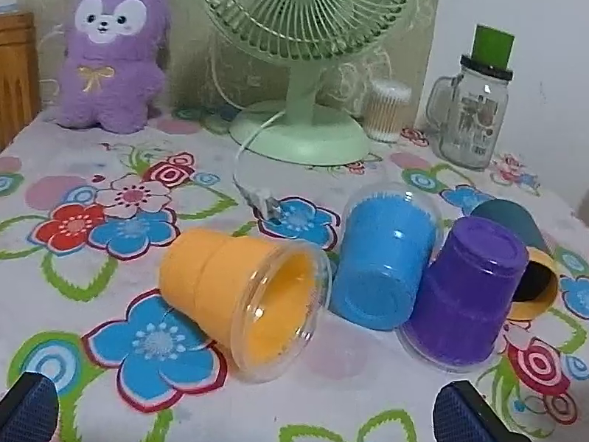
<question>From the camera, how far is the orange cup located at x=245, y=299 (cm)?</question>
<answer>about 21.5 centimetres</answer>
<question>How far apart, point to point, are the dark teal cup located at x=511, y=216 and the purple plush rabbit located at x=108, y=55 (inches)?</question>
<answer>about 17.8 inches</answer>
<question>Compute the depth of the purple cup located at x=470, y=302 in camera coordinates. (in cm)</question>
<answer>about 23.8 centimetres</answer>
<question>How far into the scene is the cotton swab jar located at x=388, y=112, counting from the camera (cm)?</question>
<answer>about 56.0 centimetres</answer>
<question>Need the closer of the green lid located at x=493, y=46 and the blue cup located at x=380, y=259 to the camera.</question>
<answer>the blue cup</answer>
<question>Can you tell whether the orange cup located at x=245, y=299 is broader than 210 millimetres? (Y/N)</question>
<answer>N</answer>
